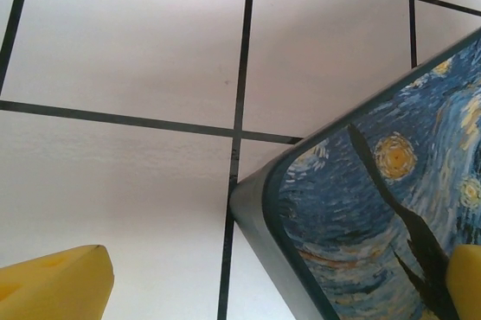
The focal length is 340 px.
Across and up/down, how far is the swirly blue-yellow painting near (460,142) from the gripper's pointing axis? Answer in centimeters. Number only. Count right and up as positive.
[+5.4, +2.5]

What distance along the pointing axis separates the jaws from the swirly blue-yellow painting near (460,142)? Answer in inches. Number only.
0.9

